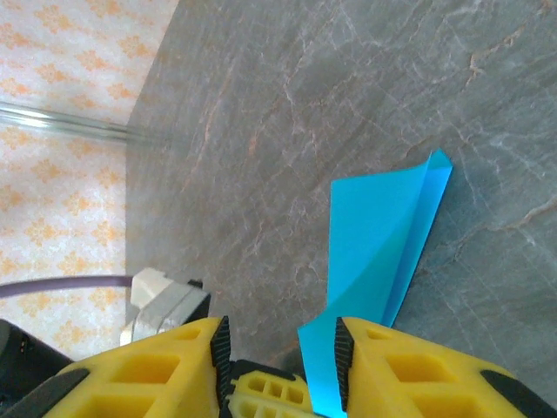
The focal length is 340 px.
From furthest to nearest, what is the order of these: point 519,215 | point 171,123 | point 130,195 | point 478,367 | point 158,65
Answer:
point 130,195 → point 158,65 → point 171,123 → point 519,215 → point 478,367

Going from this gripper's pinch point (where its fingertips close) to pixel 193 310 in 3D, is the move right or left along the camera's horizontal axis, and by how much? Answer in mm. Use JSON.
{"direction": "left", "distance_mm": 45}

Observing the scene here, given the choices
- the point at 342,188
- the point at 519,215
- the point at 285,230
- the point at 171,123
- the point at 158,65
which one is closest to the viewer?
the point at 519,215

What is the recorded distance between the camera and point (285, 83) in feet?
0.88

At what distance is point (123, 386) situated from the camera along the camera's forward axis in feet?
0.20

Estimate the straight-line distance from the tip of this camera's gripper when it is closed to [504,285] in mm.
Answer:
97

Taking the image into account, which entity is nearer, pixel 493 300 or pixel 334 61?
pixel 493 300

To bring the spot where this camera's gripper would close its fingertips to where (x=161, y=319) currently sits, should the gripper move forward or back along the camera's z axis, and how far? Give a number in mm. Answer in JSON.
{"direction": "forward", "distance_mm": 69}

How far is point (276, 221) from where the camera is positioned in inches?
10.49

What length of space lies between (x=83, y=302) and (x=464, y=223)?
77.5cm

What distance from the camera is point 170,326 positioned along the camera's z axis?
0.16 metres

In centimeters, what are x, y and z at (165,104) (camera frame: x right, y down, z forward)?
(-18.8, -16.5, 54.8)

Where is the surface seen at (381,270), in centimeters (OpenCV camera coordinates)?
(5.3, 3.4, 18.0)

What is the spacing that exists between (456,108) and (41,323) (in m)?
0.79

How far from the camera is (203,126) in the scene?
407 mm

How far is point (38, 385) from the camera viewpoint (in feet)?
0.60

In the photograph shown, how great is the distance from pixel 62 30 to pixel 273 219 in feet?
1.89

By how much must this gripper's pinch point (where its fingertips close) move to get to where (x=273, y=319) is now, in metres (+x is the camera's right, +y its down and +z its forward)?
(-0.007, 0.052, 0.168)

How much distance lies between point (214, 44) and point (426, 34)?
291mm

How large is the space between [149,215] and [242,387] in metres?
0.45

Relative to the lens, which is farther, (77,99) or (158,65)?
(77,99)

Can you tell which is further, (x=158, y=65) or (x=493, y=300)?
(x=158, y=65)

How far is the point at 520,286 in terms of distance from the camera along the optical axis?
0.13m

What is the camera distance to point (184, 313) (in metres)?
0.17

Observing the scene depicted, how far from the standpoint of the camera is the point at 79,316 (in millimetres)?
697

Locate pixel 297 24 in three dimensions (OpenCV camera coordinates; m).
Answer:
(0.012, -0.140, 0.261)

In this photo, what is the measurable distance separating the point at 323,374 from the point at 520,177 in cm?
13.9
